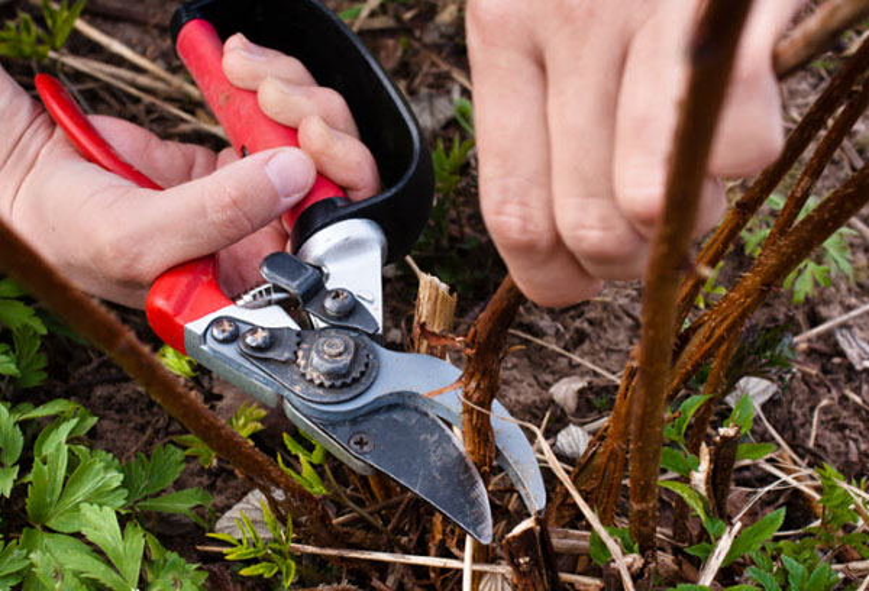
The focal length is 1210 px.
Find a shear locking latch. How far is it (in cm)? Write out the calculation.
Position in the image: (316, 293)
Endpoints: (264, 258), (375, 332)
Span in pixels = √((375 - 264)² + (332 - 258)²) = 133 px
Physical span ≈ 4.7 cm
Distance = focal length × physical span / span in pixels = 1210 × 4.7 / 133 = 42.8 cm
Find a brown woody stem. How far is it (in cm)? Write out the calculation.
Position in the image: (487, 372)
Endpoints: (484, 480), (507, 275)
Span in pixels = √((507 - 484)² + (480 - 275)²) = 206 px
Physical span ≈ 5.8 cm
Distance = focal length × physical span / span in pixels = 1210 × 5.8 / 206 = 34.1 cm
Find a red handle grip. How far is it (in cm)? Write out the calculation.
Position in the image: (175, 283)
Endpoints: (45, 74), (199, 317)
Span in pixels = √((199 - 45)² + (317 - 74)²) = 288 px
Physical span ≈ 10.3 cm
Distance = focal length × physical span / span in pixels = 1210 × 10.3 / 288 = 43.3 cm
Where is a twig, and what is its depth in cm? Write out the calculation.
Position in the image: (416, 561)
Endpoints: (196, 546), (601, 581)
Span in pixels = √((601 - 196)² + (581 - 546)²) = 407 px
Physical span ≈ 13.3 cm
Distance = focal length × physical span / span in pixels = 1210 × 13.3 / 407 = 39.5 cm
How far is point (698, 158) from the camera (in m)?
0.244
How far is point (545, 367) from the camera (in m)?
0.499
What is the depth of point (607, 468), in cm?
37.6
